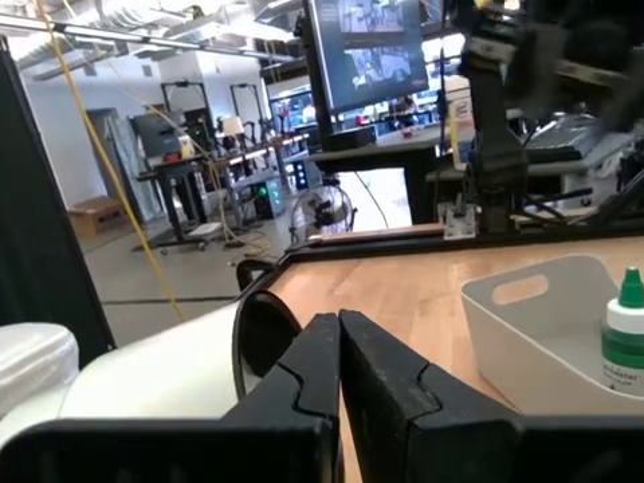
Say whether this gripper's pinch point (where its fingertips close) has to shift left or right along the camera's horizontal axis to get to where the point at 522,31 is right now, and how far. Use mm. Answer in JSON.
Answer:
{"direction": "right", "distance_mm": 141}

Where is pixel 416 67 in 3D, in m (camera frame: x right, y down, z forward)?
(0.322, -0.597, 1.520)

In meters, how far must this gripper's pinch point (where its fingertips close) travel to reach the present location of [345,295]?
0.542

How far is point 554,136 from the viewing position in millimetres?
997

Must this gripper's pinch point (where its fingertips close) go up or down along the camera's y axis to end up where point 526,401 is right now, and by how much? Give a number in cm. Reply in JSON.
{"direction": "down", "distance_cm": 10.2}

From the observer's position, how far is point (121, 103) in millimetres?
4893

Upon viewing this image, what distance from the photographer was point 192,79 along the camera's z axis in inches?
196.42

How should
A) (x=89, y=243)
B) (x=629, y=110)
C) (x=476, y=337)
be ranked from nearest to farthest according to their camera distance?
(x=629, y=110) < (x=476, y=337) < (x=89, y=243)

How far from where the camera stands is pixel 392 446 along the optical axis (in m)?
0.068

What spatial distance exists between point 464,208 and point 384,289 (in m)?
0.219

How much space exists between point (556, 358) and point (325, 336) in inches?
9.74

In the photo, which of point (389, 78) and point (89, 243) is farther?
point (89, 243)

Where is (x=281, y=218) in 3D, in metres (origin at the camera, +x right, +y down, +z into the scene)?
(-0.459, -0.259, 4.800)

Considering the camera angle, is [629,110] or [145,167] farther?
[145,167]

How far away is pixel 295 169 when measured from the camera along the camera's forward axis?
494.4 centimetres

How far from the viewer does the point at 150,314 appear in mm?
3033

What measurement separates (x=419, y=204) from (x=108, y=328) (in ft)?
6.620

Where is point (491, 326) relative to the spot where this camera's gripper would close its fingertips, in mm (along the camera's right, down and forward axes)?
(135, 49, 253)

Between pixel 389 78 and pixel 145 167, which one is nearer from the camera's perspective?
pixel 389 78

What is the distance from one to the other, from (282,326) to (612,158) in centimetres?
87.9

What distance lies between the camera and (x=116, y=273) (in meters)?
4.130

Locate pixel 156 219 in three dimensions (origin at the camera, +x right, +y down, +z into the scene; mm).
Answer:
(-1979, -264, 5068)

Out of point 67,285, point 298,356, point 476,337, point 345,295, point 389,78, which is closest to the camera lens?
point 298,356

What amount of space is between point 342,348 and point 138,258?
4795 millimetres

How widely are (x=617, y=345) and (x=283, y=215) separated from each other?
181.15 inches

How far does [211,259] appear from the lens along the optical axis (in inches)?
155.70

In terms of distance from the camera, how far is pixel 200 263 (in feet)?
12.867
